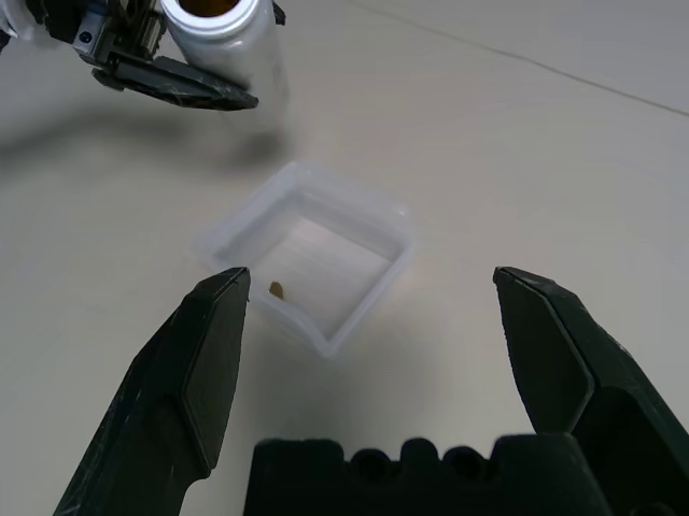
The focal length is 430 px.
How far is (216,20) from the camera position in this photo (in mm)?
203

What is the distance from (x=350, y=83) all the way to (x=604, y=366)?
0.423 metres

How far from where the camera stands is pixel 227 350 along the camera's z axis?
103 mm

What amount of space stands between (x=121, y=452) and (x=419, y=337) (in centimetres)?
20.0

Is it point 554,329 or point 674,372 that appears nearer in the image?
point 554,329

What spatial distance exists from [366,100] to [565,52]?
0.226 meters

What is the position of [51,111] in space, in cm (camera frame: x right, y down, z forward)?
(-32.2, -16.5, 47.1)

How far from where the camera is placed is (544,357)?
95 mm

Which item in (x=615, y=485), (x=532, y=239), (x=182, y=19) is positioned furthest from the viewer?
(x=532, y=239)

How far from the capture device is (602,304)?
249 millimetres

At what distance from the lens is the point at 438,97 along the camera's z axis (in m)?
0.412

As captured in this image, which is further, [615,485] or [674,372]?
[674,372]

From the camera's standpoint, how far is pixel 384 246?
291 millimetres

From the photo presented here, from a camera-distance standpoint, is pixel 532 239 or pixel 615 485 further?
pixel 532 239

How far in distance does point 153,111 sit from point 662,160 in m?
0.472

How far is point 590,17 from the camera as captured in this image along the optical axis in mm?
494

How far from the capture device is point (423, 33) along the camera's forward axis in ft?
1.679

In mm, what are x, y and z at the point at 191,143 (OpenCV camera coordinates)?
(-139, -108, 400)

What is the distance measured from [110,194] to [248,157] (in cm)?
12.2

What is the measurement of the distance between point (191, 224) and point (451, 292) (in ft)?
0.658

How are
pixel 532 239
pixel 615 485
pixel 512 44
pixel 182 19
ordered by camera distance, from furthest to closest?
pixel 512 44 → pixel 532 239 → pixel 182 19 → pixel 615 485

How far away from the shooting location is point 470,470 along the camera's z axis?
0.062 meters

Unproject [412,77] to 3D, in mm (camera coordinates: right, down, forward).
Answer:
(79, -189, 442)
